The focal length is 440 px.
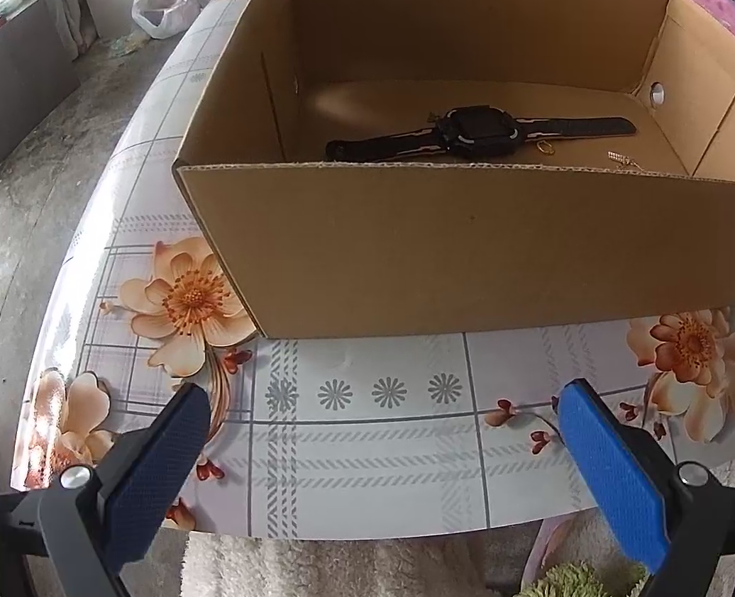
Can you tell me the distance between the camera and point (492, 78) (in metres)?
0.298

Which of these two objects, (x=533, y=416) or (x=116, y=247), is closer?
(x=533, y=416)

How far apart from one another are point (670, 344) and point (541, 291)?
0.332ft

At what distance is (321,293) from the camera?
6.46 inches

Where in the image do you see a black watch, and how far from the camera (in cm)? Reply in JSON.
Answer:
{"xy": [479, 137], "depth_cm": 24.7}

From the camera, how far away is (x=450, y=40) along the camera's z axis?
0.271 metres

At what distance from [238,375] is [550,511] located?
0.153 m

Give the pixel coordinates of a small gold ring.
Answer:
(546, 149)

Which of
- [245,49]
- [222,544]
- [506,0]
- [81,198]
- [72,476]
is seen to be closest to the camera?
[72,476]

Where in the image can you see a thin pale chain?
(621, 162)

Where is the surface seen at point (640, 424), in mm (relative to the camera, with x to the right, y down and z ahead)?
(130, 63, 174)

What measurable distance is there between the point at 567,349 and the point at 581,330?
15 mm

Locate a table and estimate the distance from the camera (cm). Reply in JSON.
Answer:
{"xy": [383, 440], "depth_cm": 18.1}

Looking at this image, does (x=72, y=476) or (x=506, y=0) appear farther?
(x=506, y=0)

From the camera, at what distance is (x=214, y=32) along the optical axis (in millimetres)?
366

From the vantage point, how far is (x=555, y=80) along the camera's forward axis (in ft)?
0.971

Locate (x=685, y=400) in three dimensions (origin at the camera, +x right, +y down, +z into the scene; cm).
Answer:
(16.3, 5.6, 17.7)

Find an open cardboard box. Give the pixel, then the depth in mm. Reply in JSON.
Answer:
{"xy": [496, 249], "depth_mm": 137}

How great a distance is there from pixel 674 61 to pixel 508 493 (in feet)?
1.063

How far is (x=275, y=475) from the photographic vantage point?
0.173 meters

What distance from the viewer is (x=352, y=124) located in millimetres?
277

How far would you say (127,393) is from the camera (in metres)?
0.187
